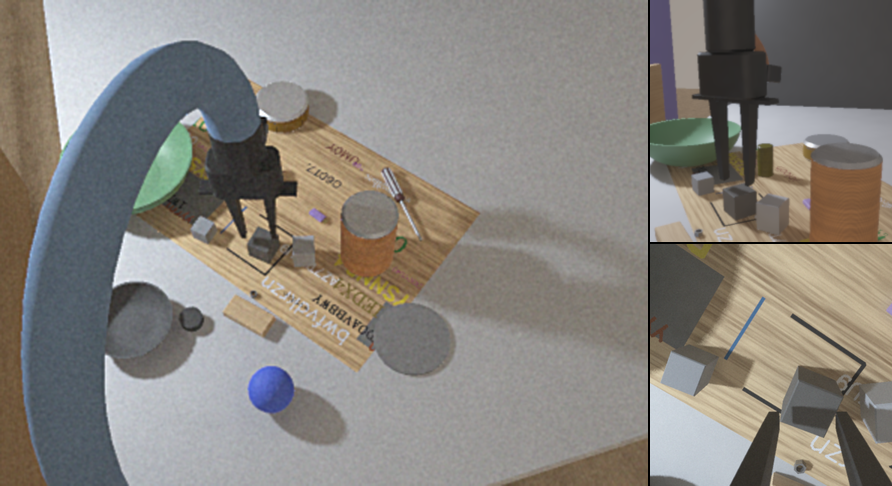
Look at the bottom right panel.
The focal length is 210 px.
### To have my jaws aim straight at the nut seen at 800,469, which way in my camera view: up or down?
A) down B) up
A

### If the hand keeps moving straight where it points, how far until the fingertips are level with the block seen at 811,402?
1.0 cm

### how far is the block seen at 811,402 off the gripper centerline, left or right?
right by 0.3 cm

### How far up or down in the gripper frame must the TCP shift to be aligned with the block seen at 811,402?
up by 0.7 cm

